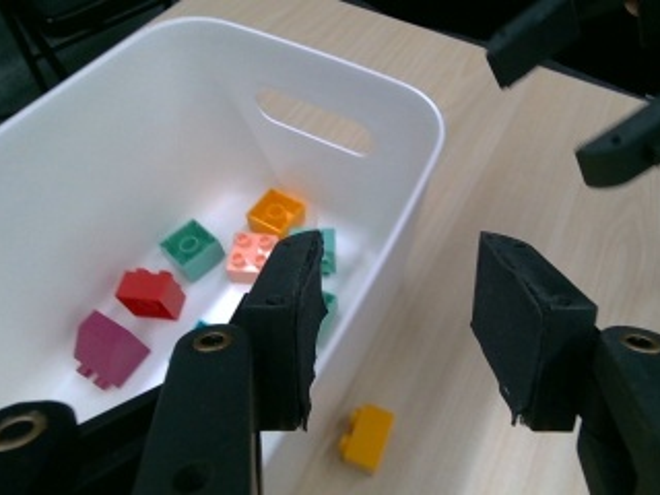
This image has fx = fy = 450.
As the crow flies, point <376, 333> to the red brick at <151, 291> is 14.9 centimeters.
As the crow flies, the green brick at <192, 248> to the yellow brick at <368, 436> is 17.6 centimeters.
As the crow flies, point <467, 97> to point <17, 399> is 43.1 centimeters.
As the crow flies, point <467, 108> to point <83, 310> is 36.7 centimeters.
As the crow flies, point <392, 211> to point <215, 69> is 14.3 centimeters.
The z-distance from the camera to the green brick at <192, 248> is 32.5 centimeters.
